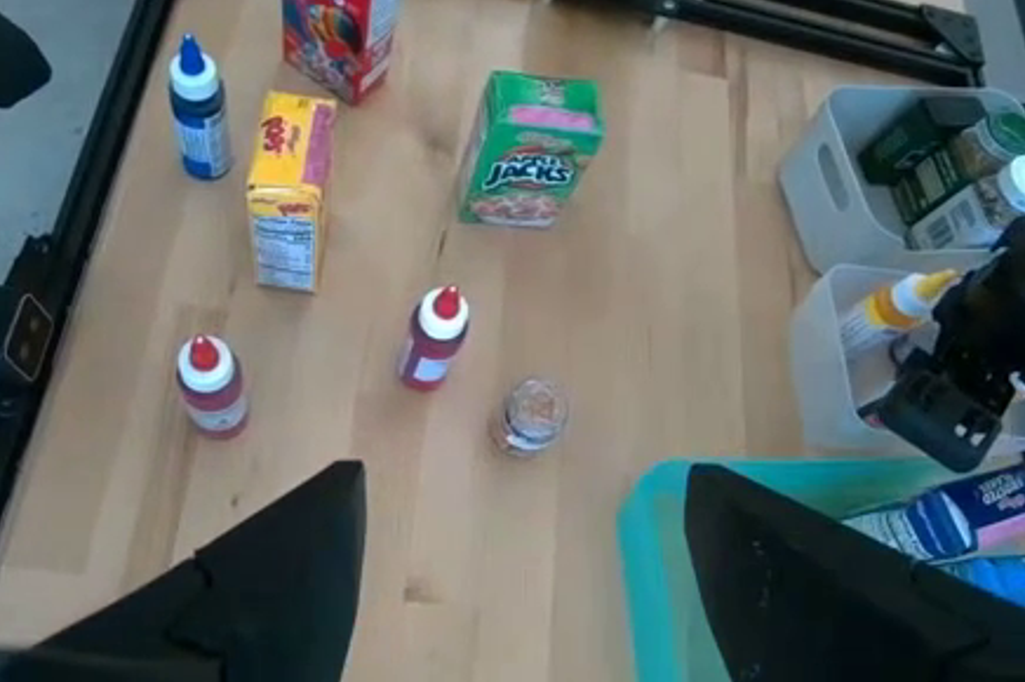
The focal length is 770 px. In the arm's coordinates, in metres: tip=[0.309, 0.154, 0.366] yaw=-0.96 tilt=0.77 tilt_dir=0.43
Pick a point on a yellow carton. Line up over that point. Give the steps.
Yellow carton: pixel (290, 161)
Going straight down, the gripper lands at: (371, 642)
Gap right in the image ≈ -0.064 m
Gap up in the image ≈ 0.242 m
Image right, in the arm's axes = (cos(yaw), sin(yaw)) = (cos(-0.96), sin(-0.96)) = (0.574, -0.819)
Image up, in the arm's axes = (-sin(yaw), cos(yaw)) = (0.819, 0.574)
Move = gap right · image right + gap up · image up = -0.064 · (0.574, -0.819) + 0.242 · (0.819, 0.574) = (0.161, 0.191) m
Goal = tip + move = (0.309, 0.154) + (0.161, 0.191) = (0.470, 0.345) m
Distance to move = √(0.161² + 0.191²) = 0.250 m
Lined up before moving (within 0.02 m)? 0.250 ≥ 0.02, so no
